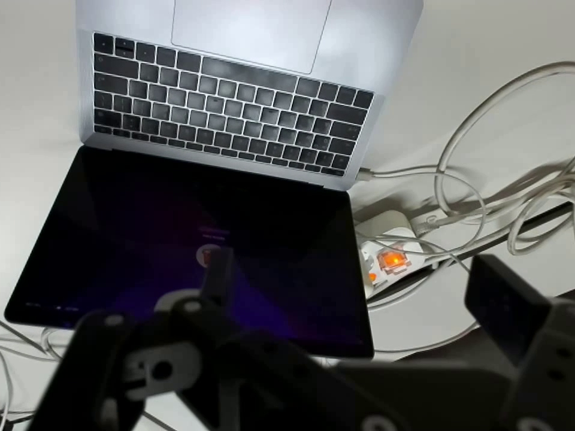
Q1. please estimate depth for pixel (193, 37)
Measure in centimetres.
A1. The camera is 40.3 centimetres from pixel (193, 37).

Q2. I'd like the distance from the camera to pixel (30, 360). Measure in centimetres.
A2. It's 66.1 centimetres away.

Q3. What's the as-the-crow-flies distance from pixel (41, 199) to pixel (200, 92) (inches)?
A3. That's roughly 9.1 inches.

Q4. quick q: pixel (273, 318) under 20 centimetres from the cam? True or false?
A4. False.

